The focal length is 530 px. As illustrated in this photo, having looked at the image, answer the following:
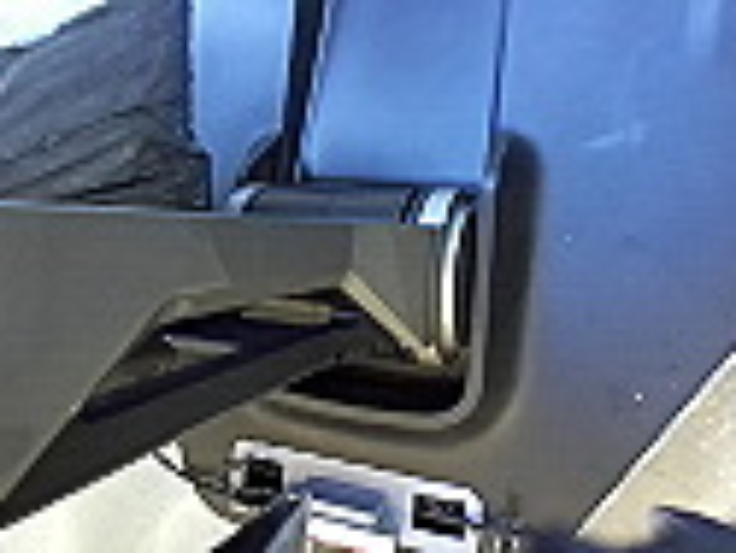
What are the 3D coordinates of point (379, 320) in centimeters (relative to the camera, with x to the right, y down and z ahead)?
(0.7, 2.4, 29.2)

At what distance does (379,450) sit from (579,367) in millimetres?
170

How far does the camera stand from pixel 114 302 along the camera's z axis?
0.485ft

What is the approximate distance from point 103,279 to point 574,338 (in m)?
0.314

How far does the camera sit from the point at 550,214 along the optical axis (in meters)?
0.373

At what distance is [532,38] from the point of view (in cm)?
38.5

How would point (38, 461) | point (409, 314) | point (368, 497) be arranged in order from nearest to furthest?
point (38, 461), point (409, 314), point (368, 497)

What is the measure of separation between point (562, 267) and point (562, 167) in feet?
0.235

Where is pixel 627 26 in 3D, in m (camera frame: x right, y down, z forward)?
(0.186, -0.180, 0.369)

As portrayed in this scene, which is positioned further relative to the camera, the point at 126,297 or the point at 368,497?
the point at 368,497

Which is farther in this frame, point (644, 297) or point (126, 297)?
point (644, 297)

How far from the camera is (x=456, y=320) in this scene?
13.37 inches

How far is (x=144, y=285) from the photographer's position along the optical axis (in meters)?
0.154

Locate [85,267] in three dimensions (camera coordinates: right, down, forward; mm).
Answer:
(-71, -2, 140)

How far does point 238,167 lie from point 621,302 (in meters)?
0.339

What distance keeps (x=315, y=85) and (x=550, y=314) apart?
305 mm

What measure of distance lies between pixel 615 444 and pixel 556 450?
4.2 centimetres

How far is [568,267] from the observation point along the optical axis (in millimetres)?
367

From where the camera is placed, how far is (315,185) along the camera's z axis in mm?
430

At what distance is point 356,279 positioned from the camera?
26.5 centimetres

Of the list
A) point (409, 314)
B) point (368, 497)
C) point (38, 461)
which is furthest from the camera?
point (368, 497)

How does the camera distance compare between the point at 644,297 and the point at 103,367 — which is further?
the point at 644,297

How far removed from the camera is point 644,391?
34.5 cm
